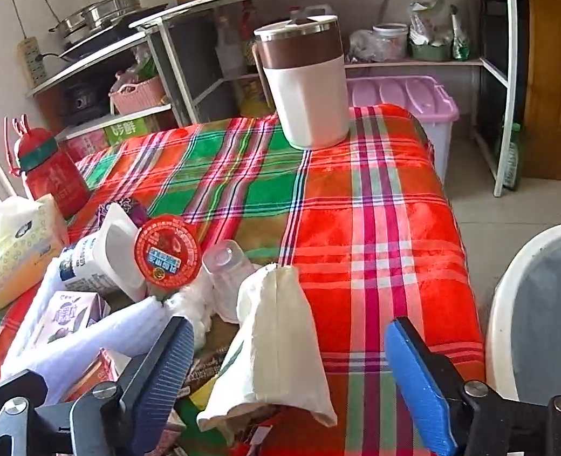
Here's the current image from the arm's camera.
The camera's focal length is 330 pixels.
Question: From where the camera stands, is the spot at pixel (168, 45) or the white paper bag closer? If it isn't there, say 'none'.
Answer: white paper bag

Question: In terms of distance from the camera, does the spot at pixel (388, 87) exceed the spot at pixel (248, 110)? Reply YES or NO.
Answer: NO

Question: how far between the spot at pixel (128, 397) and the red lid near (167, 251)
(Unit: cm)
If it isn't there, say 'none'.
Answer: 13.8

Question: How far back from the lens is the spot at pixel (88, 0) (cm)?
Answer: 110.6

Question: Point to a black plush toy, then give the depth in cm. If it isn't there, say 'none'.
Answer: none

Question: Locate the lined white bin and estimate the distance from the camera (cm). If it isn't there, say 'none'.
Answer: (499, 308), 15.8cm

